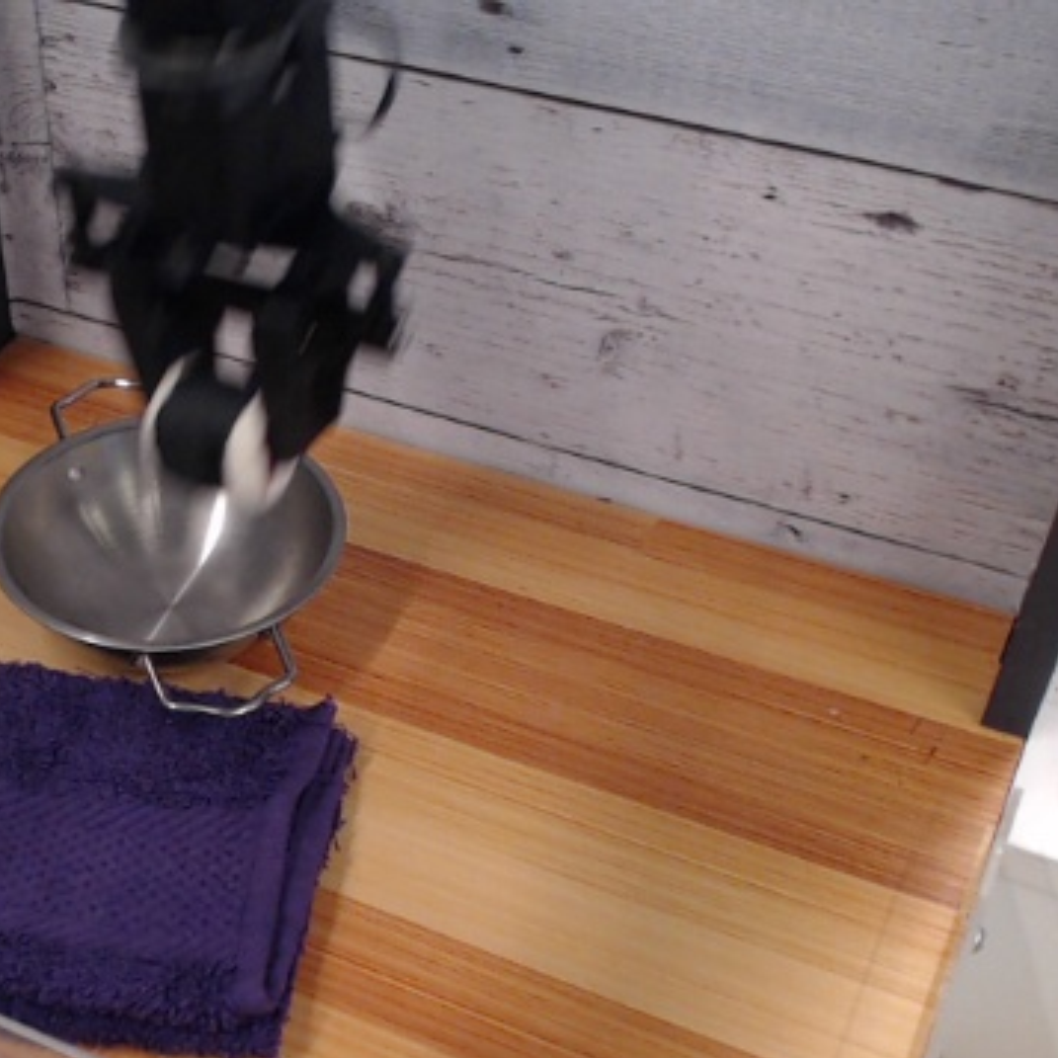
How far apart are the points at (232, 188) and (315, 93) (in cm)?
3.6
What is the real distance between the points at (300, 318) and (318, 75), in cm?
5.9
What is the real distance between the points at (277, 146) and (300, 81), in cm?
1.6
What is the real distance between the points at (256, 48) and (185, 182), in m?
0.04
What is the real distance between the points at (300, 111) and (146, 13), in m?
0.05
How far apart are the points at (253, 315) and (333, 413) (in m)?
0.04
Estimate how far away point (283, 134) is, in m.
0.43
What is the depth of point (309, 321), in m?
0.44
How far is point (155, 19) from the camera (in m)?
0.41
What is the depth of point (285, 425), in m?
0.46
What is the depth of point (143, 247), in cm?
46.3
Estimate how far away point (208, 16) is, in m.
0.40
